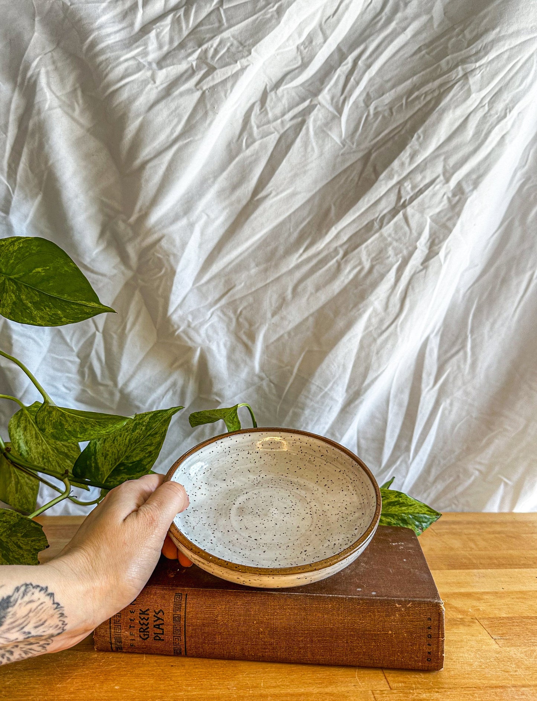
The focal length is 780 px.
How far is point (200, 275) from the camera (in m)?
0.577
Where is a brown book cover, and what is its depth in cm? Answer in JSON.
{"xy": [296, 615], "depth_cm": 46.2}
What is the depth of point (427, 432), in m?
0.617
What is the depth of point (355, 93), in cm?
54.1
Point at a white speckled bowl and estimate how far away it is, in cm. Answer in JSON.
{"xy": [273, 506], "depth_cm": 51.8}
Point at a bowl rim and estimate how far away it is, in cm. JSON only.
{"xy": [276, 569], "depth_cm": 44.0}
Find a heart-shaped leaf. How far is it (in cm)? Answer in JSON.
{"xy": [125, 448], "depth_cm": 53.8}
